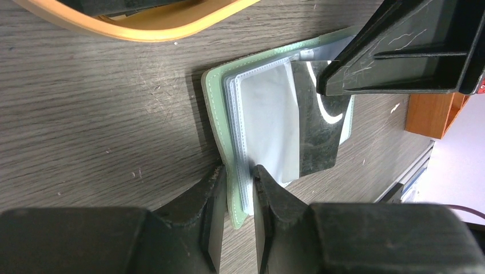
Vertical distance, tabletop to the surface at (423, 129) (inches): 1.0
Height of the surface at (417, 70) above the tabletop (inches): 2.4
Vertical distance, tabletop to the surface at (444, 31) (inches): 2.6
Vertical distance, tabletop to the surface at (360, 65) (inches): 1.5
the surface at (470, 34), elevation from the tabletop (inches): 3.2
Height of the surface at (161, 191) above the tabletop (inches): 0.0
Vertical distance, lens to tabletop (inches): 4.3
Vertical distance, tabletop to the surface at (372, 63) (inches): 1.6
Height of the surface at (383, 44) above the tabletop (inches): 1.8
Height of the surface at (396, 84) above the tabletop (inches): 2.1
